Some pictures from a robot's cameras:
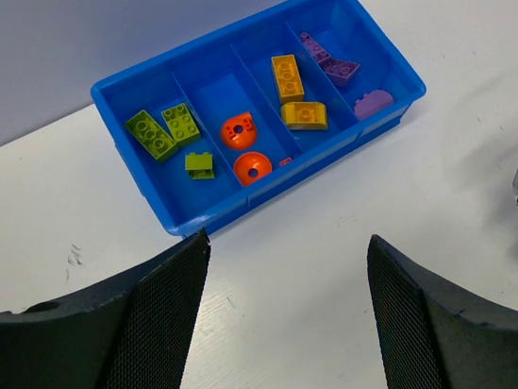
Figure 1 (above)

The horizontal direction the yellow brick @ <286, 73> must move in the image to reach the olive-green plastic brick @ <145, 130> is left.
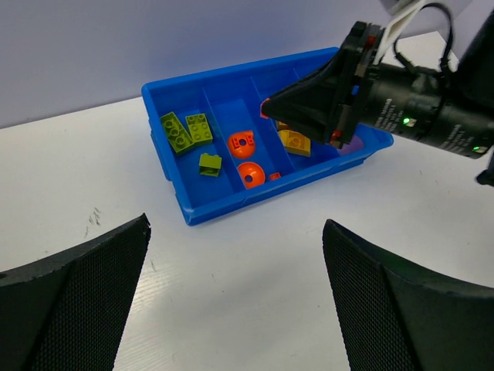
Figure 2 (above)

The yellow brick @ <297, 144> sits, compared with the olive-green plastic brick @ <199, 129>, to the right in the photo.
